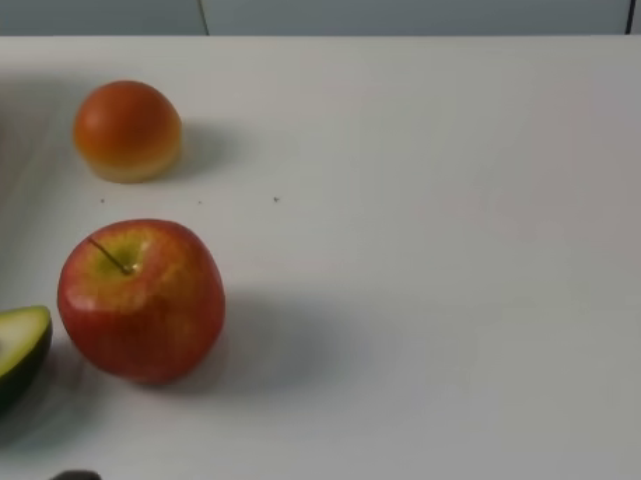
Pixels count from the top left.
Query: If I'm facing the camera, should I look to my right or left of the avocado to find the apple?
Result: Left.
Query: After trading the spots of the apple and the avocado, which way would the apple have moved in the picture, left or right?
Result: Left.
